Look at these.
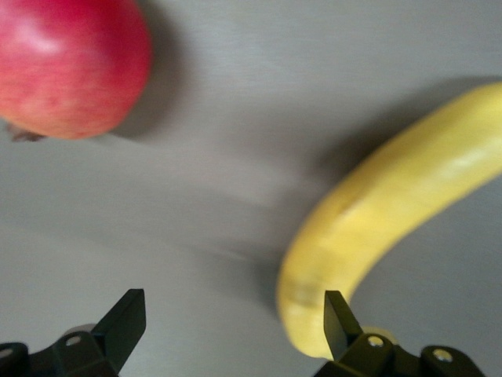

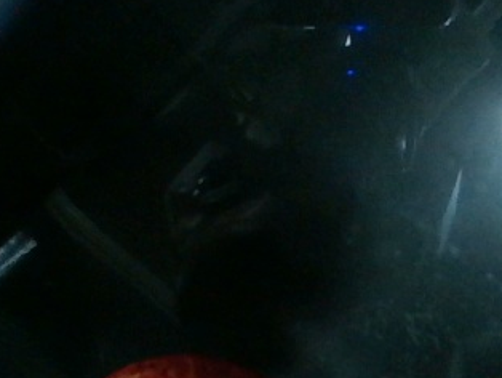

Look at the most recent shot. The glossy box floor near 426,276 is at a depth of 0.18 m.
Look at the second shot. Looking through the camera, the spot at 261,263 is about 0.18 m away.
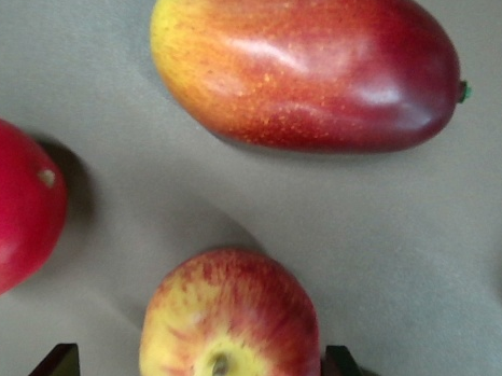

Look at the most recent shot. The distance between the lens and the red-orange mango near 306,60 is 0.15 m.
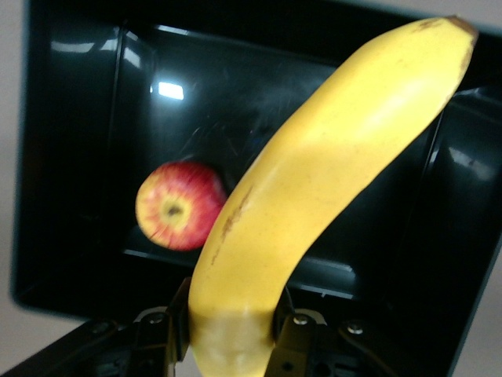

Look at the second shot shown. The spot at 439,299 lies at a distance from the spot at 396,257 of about 0.02 m.
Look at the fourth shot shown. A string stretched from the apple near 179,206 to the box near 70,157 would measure 0.10 m.
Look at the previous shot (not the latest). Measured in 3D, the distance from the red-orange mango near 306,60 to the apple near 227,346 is 0.10 m.
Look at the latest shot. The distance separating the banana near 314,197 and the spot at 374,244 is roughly 0.22 m.
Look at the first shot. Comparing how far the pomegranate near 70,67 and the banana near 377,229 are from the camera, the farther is the banana.
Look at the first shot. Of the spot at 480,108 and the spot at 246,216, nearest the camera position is the spot at 480,108.
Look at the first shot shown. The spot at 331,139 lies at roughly 0.17 m from the camera.
